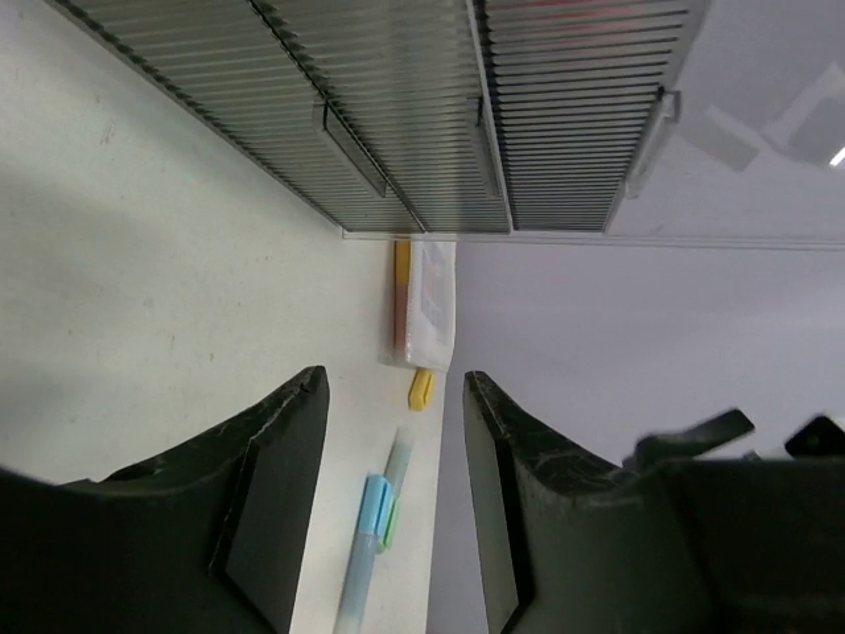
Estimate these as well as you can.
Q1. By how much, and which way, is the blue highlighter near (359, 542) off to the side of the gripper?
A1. left by 0.034 m

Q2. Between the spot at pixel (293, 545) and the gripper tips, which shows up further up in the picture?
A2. the gripper tips

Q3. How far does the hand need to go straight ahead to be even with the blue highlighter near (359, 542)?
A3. 0.034 m

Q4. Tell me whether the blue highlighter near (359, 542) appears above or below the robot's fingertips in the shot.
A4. below

